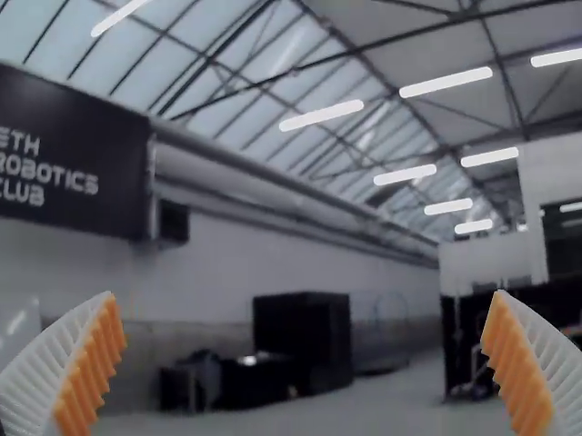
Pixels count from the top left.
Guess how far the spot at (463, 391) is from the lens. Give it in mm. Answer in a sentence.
The spot at (463, 391) appears at a camera distance of 7573 millimeters.
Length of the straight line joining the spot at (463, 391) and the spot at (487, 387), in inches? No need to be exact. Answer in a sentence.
The direct distance between the spot at (463, 391) and the spot at (487, 387) works out to 26 inches.
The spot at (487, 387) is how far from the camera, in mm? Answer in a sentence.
The estimated depth of the spot at (487, 387) from the camera is 6994 millimeters.
